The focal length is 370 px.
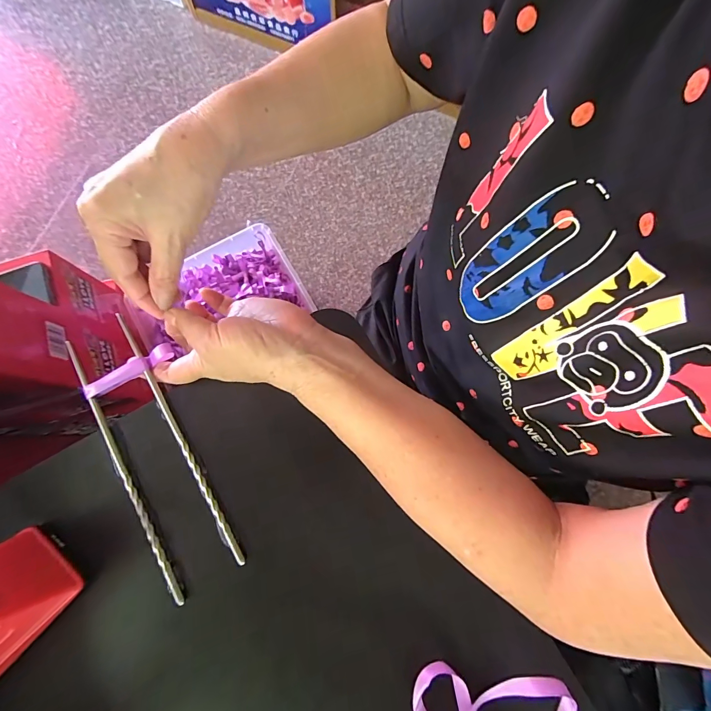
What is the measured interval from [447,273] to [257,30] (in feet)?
5.065

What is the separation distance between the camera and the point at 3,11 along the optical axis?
4.815 feet

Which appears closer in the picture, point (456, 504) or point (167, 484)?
point (456, 504)

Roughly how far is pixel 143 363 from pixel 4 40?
2.066m

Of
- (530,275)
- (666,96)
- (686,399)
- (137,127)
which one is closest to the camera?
(666,96)

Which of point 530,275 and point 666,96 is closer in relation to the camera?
point 666,96

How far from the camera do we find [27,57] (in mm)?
1398

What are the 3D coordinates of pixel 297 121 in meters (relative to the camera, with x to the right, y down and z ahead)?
(-0.043, -0.173, 0.270)

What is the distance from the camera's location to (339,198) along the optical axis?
1.200m

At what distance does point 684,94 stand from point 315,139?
0.244m

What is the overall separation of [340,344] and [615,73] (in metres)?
0.200

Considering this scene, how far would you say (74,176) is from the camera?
124.8 cm

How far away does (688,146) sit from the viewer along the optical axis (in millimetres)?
137

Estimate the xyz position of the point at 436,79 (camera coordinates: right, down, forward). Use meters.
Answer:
(0.059, -0.198, 0.263)

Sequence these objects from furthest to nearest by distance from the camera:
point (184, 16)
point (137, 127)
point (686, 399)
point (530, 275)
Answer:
point (184, 16) > point (137, 127) > point (530, 275) > point (686, 399)

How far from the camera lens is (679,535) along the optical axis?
0.176 meters

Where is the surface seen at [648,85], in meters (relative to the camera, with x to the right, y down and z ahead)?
(0.117, -0.107, 0.145)

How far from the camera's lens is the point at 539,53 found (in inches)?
6.94

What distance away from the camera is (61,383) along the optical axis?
436 mm

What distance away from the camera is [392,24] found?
0.257 meters

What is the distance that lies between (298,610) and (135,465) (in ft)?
0.550

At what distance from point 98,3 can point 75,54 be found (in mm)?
231
